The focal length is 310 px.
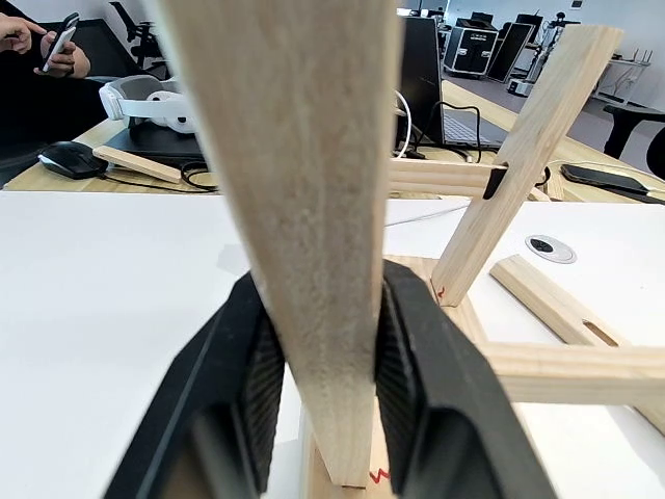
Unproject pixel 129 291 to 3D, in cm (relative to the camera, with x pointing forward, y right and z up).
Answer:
(28.2, -17.9, -3.1)

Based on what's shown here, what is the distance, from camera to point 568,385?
0.108 metres

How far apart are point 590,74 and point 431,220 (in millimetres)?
276

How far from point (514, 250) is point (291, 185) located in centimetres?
41.6

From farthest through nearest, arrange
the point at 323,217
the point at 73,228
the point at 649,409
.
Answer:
the point at 73,228 → the point at 649,409 → the point at 323,217

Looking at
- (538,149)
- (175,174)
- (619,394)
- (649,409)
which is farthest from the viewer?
(175,174)

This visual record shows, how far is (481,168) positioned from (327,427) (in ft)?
0.591

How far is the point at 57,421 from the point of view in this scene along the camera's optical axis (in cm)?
19.4

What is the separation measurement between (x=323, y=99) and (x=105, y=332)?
281 mm

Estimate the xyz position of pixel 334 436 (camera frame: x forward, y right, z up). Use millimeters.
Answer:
(109, 1, -62)

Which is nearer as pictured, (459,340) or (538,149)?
(459,340)

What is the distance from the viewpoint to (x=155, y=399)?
5.6cm

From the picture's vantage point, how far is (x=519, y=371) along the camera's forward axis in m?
0.108

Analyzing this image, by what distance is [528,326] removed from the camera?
293mm

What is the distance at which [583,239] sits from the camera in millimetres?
427

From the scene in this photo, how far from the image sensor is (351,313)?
0.065 meters

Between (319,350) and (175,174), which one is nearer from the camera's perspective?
(319,350)

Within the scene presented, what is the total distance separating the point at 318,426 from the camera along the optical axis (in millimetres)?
103

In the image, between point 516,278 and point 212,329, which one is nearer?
point 212,329

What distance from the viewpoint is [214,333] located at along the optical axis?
0.062m

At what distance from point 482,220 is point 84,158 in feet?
1.712

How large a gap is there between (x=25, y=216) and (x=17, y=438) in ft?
0.894

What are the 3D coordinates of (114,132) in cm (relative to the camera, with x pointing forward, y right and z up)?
(57.9, -39.5, 22.8)
